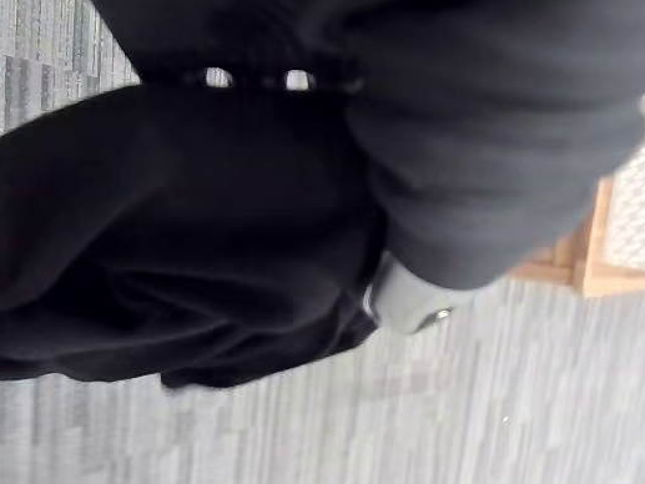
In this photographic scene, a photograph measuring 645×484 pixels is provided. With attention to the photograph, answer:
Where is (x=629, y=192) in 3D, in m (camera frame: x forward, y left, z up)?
(0.462, -0.357, 0.057)

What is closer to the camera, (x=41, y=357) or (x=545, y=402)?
(x=41, y=357)

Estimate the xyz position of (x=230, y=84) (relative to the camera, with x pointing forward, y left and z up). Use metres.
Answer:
(0.089, 0.022, 0.037)

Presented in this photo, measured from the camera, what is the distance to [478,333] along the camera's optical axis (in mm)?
1195

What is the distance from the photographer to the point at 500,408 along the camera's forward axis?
137.0 centimetres

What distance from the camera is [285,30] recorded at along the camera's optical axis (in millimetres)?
70

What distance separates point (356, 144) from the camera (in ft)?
0.269

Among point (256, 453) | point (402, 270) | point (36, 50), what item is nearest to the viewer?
point (402, 270)

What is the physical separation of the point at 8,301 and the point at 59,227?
0.025 meters

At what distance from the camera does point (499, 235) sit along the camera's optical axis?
0.231 ft

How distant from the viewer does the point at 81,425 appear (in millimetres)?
567

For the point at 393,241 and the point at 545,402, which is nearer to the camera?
the point at 393,241

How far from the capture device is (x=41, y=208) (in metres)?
0.087

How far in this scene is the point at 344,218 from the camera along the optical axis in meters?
0.087

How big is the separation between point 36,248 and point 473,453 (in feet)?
4.972

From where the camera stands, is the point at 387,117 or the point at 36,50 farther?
the point at 36,50

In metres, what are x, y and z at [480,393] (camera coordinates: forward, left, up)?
(1.271, -0.528, -0.508)

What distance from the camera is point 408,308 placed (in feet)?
0.299

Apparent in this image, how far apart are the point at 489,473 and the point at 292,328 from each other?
5.405 ft

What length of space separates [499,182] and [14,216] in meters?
0.106

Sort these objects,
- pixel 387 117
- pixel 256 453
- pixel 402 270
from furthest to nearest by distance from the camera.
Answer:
1. pixel 256 453
2. pixel 402 270
3. pixel 387 117

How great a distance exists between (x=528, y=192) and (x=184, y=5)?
0.071 meters

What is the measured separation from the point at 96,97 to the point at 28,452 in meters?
0.671
